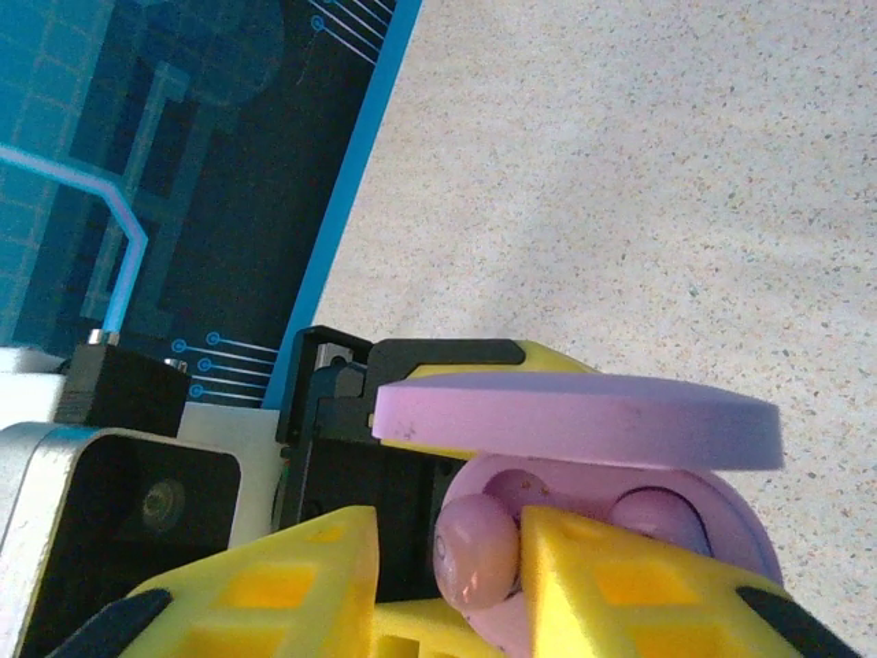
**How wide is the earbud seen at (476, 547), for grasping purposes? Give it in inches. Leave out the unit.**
0.6

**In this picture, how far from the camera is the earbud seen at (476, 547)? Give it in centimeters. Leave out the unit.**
9.1

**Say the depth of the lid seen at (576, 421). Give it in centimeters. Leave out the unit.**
6.1

